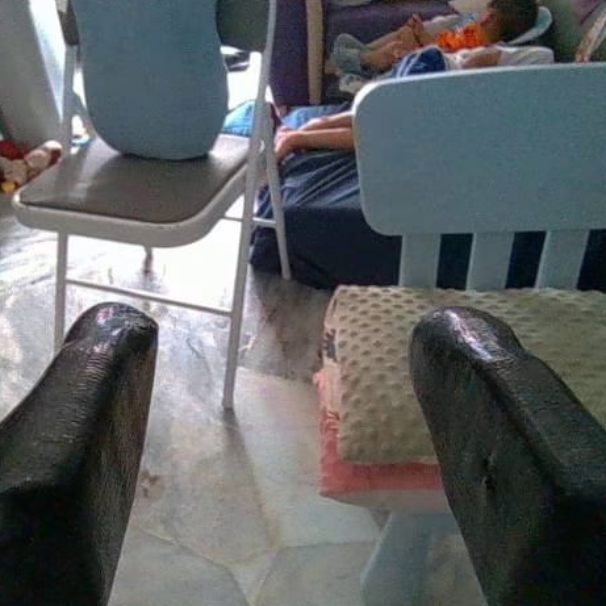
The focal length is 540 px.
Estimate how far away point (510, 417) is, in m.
0.068
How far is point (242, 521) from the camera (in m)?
0.887
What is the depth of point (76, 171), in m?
0.964
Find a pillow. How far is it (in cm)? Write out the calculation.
Location: (153, 76)
Edges: (84, 74), (225, 74)
Size in the image = 225 - 84 = 141 px
Real size ≈ 25.3 cm
Depth = focal length × real size / size in the image = 540 × 25.3 / 141 = 96.9 cm
